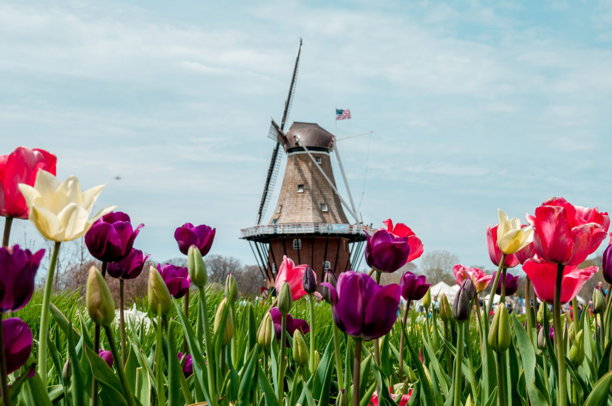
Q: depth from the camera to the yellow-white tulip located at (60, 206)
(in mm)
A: 683
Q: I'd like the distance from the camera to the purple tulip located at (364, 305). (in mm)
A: 684
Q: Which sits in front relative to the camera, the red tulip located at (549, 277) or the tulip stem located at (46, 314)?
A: tulip stem
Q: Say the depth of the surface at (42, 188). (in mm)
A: 676
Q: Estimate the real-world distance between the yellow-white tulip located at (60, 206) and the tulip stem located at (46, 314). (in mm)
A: 91
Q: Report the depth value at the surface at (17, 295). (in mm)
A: 592
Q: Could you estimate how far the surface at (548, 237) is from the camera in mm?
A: 841
